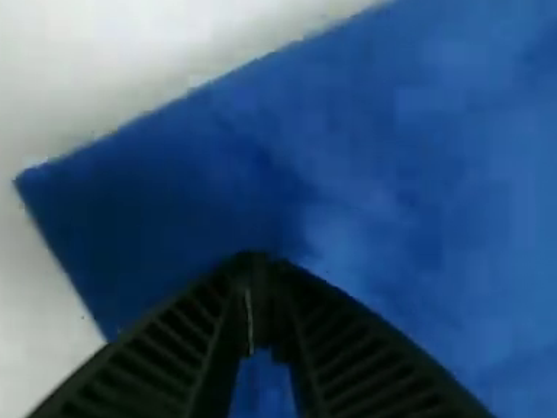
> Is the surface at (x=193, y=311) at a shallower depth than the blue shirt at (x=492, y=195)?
Yes
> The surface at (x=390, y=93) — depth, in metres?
0.125 metres
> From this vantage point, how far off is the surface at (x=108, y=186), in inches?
5.3 inches
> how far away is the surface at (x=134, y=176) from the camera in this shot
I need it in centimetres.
13.4 centimetres
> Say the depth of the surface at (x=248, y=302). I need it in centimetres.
12.0 centimetres
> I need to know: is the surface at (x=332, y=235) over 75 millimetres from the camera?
Yes
